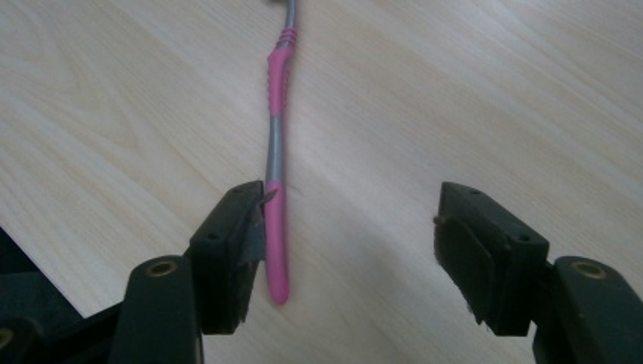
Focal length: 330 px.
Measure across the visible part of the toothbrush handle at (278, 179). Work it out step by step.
Actual span ~ 13.0 cm
Edge pixels: (275, 302), (283, 31)
Span in pixels = sqrt((283 - 275)**2 + (302 - 31)**2) = 271 px
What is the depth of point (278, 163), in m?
0.148
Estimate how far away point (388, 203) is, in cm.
14.9
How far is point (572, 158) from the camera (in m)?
0.152
